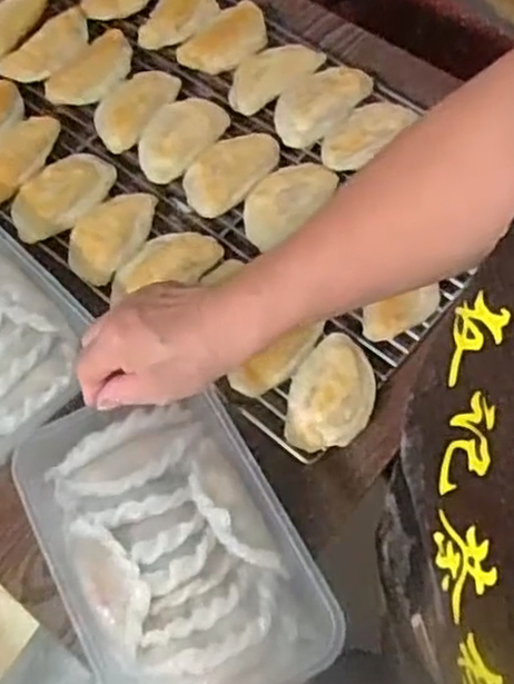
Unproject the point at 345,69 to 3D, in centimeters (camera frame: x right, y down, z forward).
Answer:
(8.0, -25.0, 70.5)

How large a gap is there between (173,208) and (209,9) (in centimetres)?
22.0

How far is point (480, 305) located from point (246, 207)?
1.205ft

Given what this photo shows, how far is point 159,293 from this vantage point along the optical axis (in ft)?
1.55

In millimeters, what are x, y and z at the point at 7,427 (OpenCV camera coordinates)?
(-175, 60, 520)

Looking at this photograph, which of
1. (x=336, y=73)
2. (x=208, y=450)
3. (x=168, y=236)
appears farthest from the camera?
(x=336, y=73)

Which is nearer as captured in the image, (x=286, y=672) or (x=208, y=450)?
(x=286, y=672)

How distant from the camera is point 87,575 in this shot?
1.568 ft

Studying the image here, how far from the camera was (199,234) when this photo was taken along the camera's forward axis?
0.65 metres

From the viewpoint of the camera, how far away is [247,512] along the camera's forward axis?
50.7 centimetres

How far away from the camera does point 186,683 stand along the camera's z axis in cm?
44.9

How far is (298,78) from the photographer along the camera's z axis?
70.5 cm

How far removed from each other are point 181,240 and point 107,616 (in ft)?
1.00

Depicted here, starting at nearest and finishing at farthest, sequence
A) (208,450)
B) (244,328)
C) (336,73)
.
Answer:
(244,328) → (208,450) → (336,73)

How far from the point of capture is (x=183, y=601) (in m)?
0.48

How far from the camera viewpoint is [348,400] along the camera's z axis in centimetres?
57.1

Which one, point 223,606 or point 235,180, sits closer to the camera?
point 223,606

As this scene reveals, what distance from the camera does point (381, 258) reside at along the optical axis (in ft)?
1.37

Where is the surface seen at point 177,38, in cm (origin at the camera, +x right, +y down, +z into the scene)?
(-7.7, -29.1, 72.2)

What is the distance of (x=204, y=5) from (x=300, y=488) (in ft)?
1.56

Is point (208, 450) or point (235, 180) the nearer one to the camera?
point (208, 450)

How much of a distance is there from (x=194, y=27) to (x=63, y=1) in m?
0.14

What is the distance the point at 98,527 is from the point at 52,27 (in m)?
0.49
